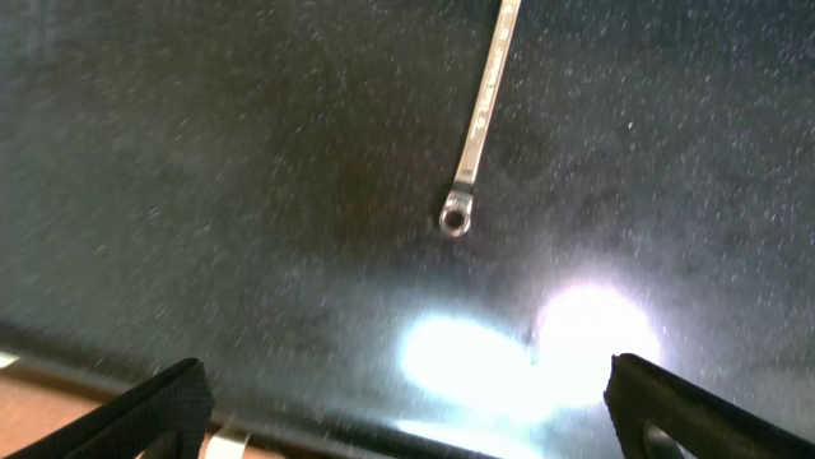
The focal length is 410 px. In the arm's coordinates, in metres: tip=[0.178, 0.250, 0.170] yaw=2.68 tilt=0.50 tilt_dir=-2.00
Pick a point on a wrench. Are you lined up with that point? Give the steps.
Wrench: pixel (481, 121)
Where the gripper would land: (421, 294)
Gap right in the picture ≈ 0.036 m
Gap up in the picture ≈ 0.109 m
Picture right, in the arm's axes = (cos(yaw), sin(yaw)) = (cos(2.68), sin(2.68)) = (-0.895, 0.445)
Picture up, in the arm's axes = (-sin(yaw), cos(yaw)) = (-0.445, -0.895)
Move = gap right × picture right + gap up × picture up = 0.036 × (-0.895, 0.445) + 0.109 × (-0.445, -0.895) = (-0.081, -0.082) m
New position = tip + move = (0.178, 0.250) + (-0.081, -0.082) = (0.097, 0.168) m
Distance to move = √((-0.081)² + (-0.082)²) = 0.115 m
Lined up (within 0.02 m)? 0.115 ≥ 0.02, so no
